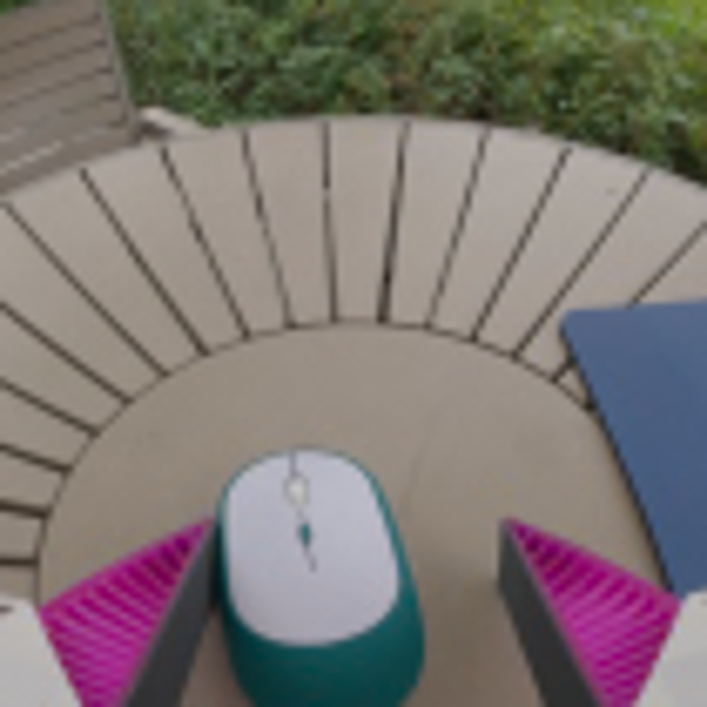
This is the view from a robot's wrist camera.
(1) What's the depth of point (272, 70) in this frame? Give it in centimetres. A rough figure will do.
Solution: It's about 197 centimetres away.
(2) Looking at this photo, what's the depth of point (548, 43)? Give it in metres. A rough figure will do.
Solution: Looks like 1.38 metres.
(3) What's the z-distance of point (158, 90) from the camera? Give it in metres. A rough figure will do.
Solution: Approximately 2.06 metres.
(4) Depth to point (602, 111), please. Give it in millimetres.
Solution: Around 1320 millimetres.
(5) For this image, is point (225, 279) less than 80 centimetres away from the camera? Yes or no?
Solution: yes
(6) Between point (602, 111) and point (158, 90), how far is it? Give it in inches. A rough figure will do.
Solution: Around 65 inches, point to point.
